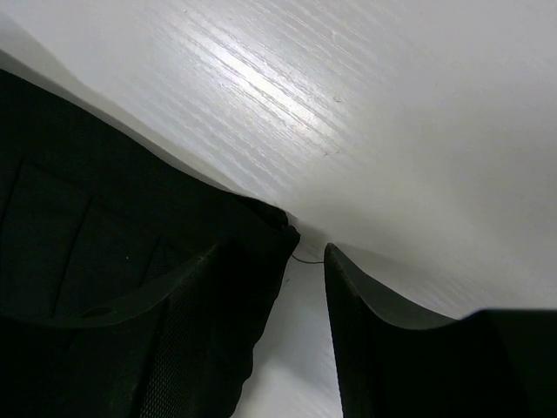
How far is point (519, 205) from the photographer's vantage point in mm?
128

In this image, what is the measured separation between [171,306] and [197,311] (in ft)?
0.082

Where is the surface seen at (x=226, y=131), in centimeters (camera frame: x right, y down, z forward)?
(-2.7, -3.4, 15.3)

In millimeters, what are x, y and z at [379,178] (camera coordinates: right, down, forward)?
(38, -11, 140)

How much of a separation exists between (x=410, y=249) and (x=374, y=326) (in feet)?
0.281

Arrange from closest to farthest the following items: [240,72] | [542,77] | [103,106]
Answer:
[542,77], [240,72], [103,106]

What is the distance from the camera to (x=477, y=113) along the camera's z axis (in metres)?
0.126

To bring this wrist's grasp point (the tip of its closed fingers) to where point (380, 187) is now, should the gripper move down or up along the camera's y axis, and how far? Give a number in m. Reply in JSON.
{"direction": "up", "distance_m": 0.027}

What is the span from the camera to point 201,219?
15.5cm

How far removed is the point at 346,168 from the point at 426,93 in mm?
41

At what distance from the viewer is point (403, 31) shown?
0.417ft

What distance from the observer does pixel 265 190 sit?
154 mm

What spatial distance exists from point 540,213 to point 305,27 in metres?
0.115

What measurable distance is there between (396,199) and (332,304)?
5.3 centimetres

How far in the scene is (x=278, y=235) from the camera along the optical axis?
5.75 inches

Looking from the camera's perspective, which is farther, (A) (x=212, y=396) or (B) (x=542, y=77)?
(A) (x=212, y=396)

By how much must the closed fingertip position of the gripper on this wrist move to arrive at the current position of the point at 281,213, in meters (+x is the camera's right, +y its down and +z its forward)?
(0.004, -0.016, 0.003)

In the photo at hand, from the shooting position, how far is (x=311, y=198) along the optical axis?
149 millimetres

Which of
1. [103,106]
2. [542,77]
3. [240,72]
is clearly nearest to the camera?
[542,77]

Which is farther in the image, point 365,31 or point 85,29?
point 85,29

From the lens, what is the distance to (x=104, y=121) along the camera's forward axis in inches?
6.41

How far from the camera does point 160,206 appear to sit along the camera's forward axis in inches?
6.26

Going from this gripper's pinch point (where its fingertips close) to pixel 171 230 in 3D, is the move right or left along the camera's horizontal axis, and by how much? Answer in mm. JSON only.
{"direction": "left", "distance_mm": 47}

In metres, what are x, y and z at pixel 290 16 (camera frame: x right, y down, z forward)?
(0.002, -0.077, 0.137)

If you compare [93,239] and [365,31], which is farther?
[93,239]

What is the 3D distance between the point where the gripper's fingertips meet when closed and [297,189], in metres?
0.029

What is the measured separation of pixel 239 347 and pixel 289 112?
0.109 meters
